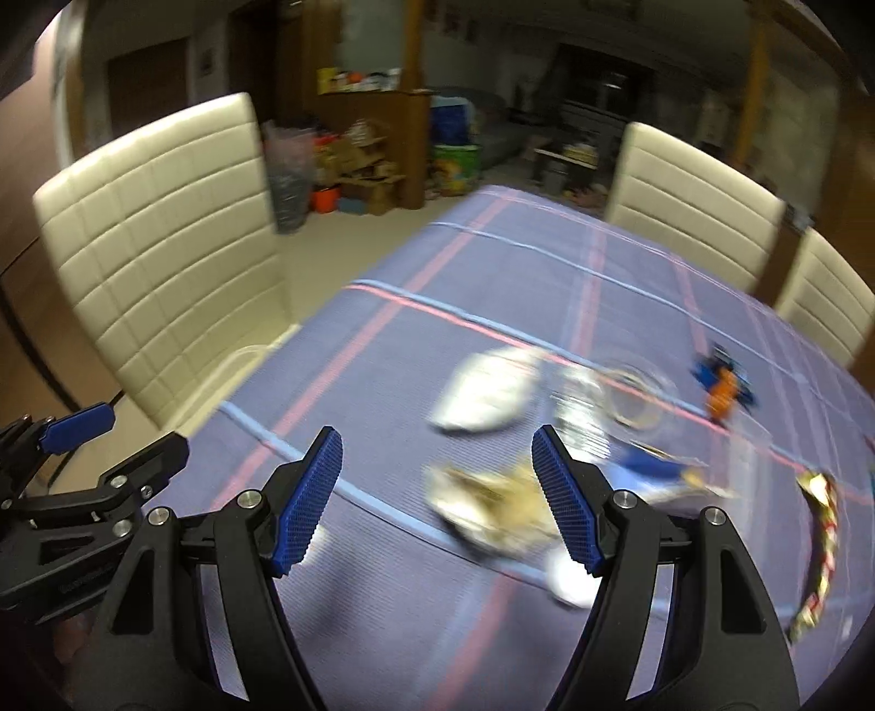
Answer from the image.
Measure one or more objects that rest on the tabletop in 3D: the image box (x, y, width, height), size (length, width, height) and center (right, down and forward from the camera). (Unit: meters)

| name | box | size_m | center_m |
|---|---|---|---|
| white round object | [429, 347, 115, 85] | [0.072, 0.047, 0.027] | [0.033, 0.024, 0.214] |

